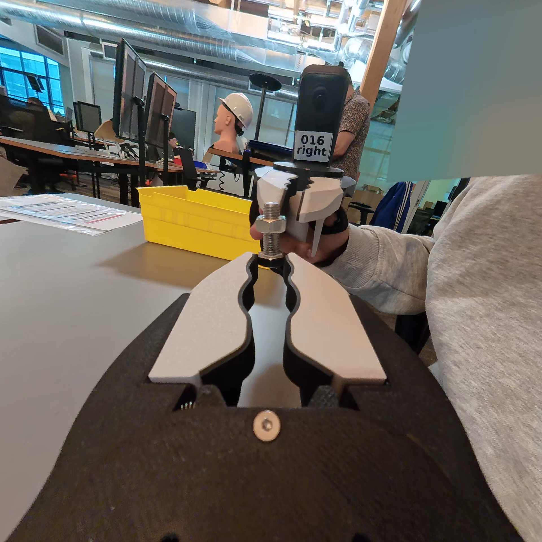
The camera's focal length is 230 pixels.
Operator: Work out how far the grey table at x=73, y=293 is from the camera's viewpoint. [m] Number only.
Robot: 0.3
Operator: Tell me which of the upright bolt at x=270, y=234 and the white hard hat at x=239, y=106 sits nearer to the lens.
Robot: upright bolt
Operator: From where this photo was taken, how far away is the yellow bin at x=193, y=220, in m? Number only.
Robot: 0.4
